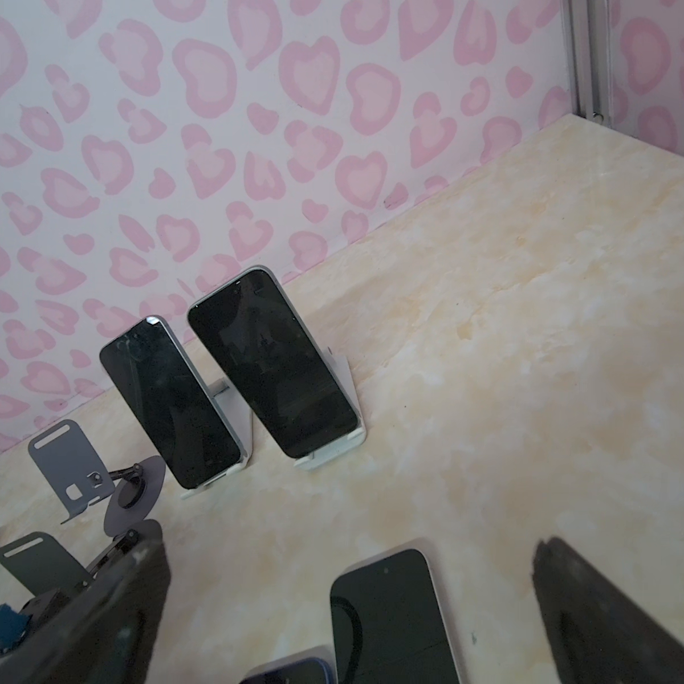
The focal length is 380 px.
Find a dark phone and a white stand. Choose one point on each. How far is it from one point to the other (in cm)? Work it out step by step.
Dark phone: pixel (245, 324), depth ≈ 28.0 cm
White stand: pixel (337, 447), depth ≈ 32.2 cm
Gap in the image plane ≈ 11.5 cm
Depth gap = 32.2 - 28.0 = 4.2 cm
Distance = sqrt(gap in the image plane^2 + depth gap^2) = sqrt(11.5^2 + 4.2^2) = 12.2 cm
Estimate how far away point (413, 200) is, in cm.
55.8
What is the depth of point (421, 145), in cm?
51.4
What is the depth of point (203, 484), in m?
0.361
